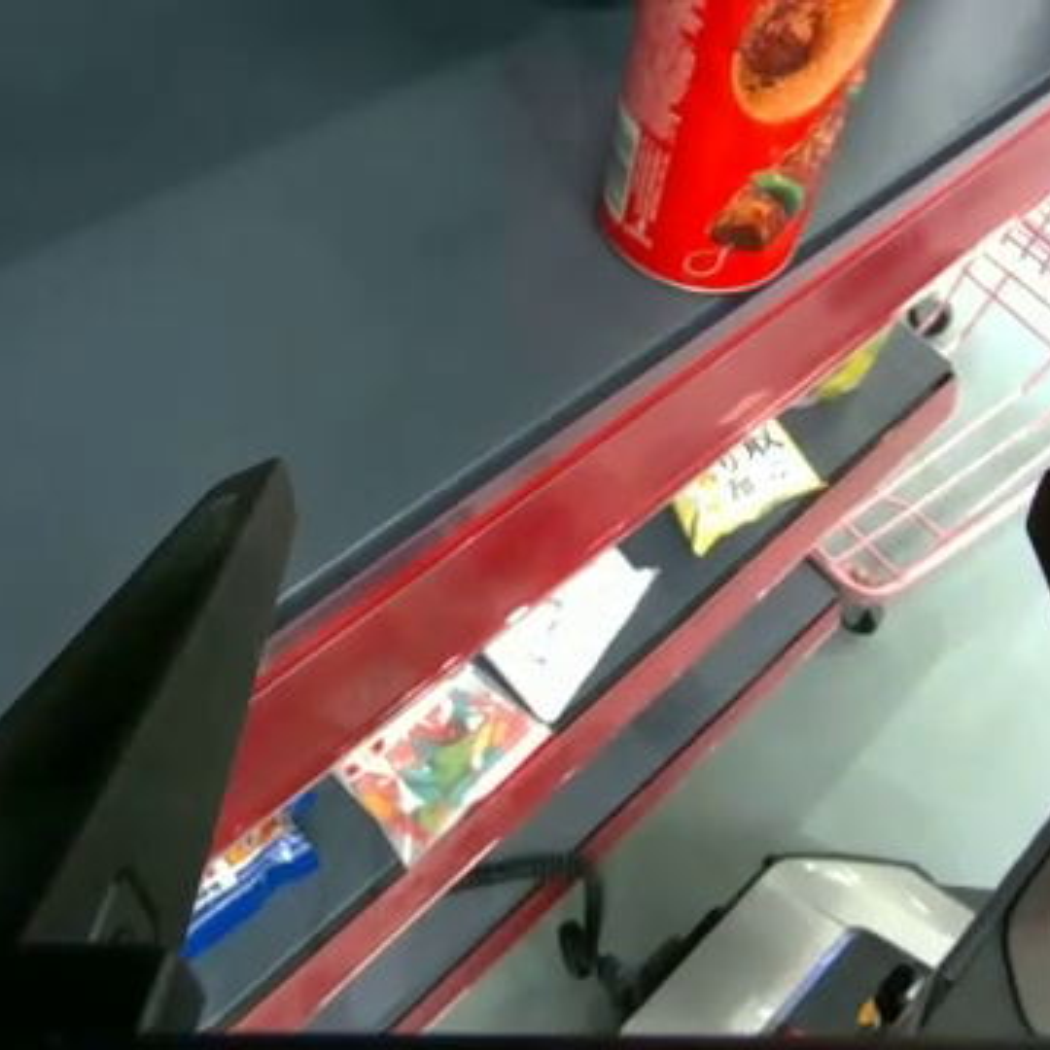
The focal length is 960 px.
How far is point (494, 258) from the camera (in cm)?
29.4
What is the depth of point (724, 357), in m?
0.294
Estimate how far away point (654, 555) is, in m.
0.721
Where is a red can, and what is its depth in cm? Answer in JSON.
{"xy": [745, 77], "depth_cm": 24.3}
